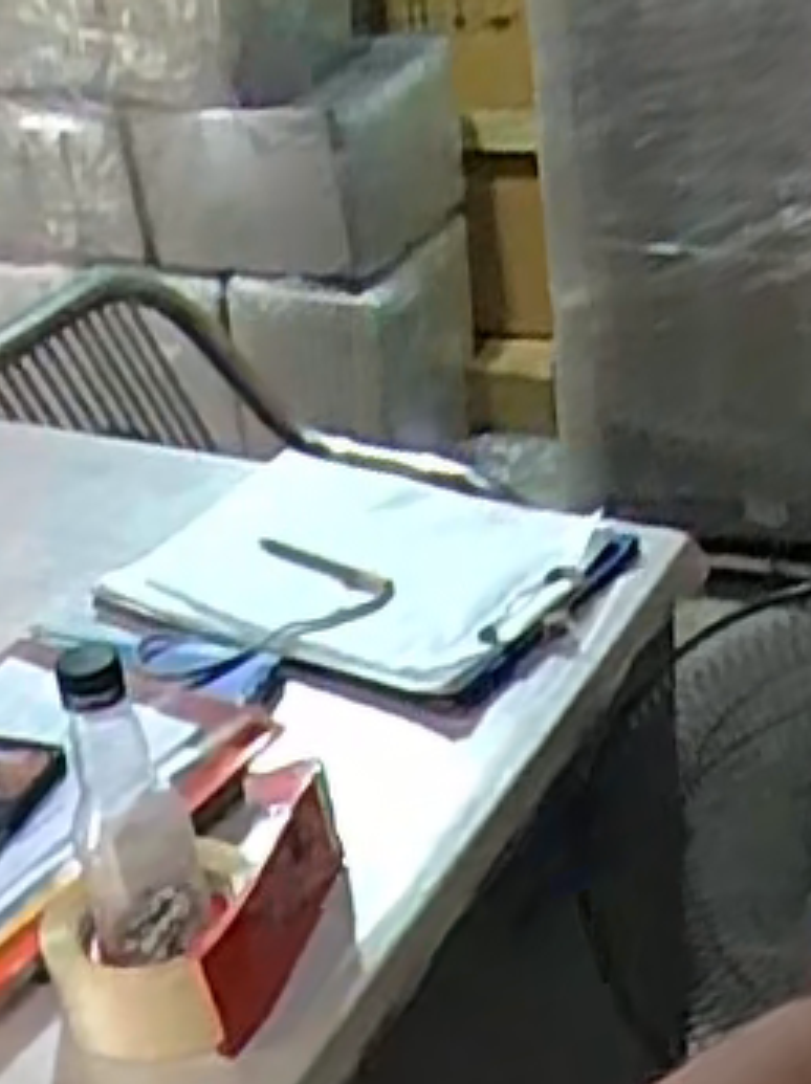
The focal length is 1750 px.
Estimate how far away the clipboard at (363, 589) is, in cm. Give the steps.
Endpoints: (95, 603), (632, 545)
Real size ≈ 37.3 cm
Size in pixels = sqrt((632 - 95)^2 + (603 - 545)^2) = 540 px
Depth = focal length * real size / size in pixels = 1750 * 37.3 / 540 = 120.9 cm
